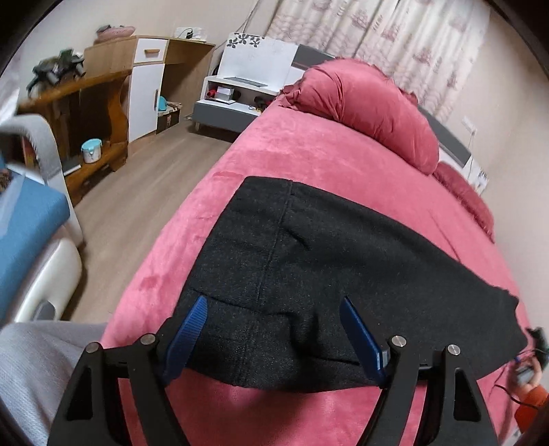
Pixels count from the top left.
From the lens, the spot at pixel (305, 268) is about 184mm away.
In camera coordinates, the white nightstand at (237, 93) has a depth of 1323mm.
In the real scene, the spot at pixel (315, 336) and the white nightstand at (237, 93) are separated by 1702mm, point to point.
The pink bed at (281, 151) sits 384mm from the camera.
As far as I can tell, the spot at pixel (188, 172) is 1051mm from the camera.
